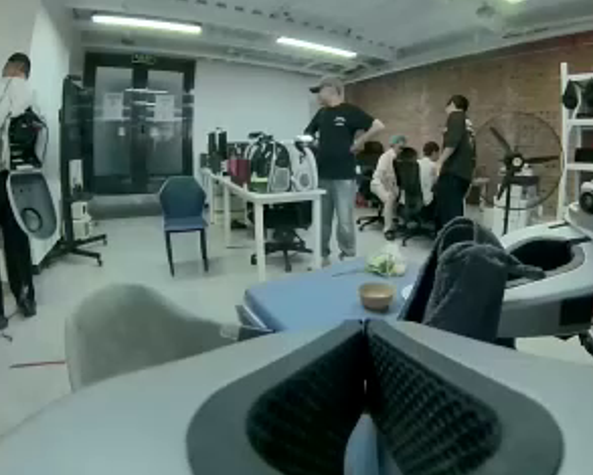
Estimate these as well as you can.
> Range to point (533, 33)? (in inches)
100.1 in.
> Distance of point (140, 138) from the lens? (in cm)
508.9 cm.
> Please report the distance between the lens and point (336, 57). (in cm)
489.2 cm.
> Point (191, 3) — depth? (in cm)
314.7 cm.
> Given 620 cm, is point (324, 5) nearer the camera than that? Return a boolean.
True
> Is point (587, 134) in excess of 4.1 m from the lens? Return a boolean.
False
